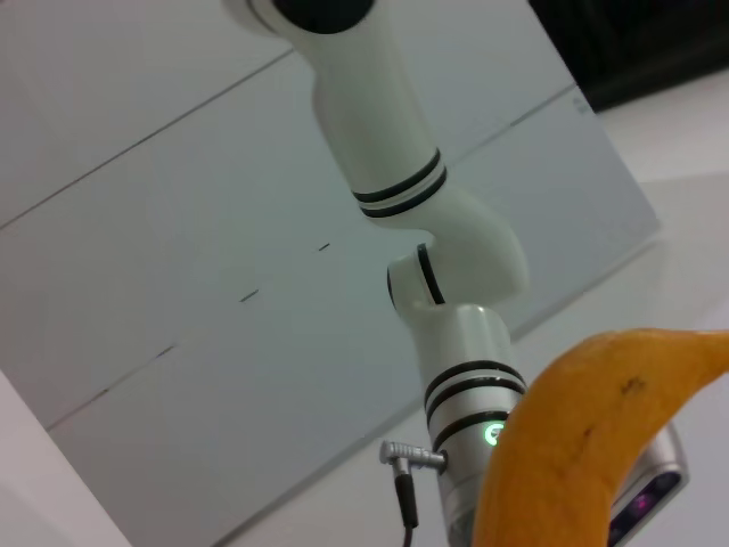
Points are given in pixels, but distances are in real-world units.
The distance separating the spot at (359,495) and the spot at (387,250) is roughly 42.8 cm.
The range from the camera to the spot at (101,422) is 112.2 cm.
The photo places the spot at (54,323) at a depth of 112.7 cm.
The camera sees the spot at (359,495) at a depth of 103.9 cm.
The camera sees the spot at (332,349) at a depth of 120.9 cm.
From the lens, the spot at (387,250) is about 123.8 cm away.
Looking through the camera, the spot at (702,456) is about 69.8 cm away.
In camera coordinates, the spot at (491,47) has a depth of 128.8 cm.
